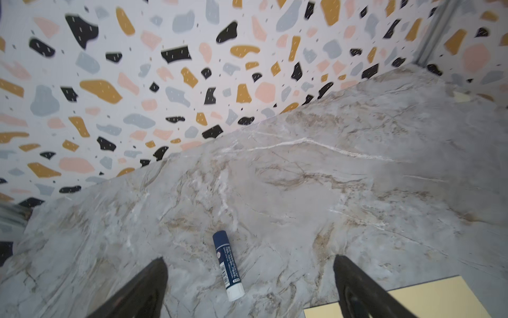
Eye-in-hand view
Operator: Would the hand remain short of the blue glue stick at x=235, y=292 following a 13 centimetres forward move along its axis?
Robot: No
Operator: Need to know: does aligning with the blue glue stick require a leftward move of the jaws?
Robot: Yes
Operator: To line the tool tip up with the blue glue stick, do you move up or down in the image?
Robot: Down
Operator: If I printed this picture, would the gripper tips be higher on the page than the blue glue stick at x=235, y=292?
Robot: Yes
